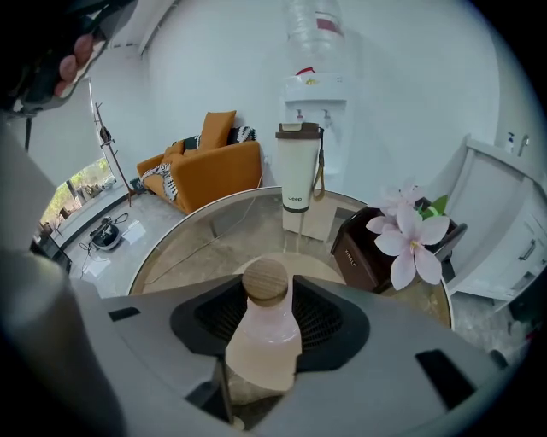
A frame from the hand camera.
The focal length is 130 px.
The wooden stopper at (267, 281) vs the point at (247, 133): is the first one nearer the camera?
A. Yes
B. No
A
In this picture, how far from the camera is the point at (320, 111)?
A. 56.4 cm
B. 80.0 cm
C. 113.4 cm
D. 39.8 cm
D
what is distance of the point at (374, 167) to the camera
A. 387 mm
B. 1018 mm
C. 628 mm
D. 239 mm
C
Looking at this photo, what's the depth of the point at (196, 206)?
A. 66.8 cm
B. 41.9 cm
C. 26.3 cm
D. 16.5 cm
A
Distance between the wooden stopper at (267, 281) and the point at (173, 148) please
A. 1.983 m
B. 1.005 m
A
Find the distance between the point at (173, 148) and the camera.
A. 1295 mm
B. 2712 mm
A
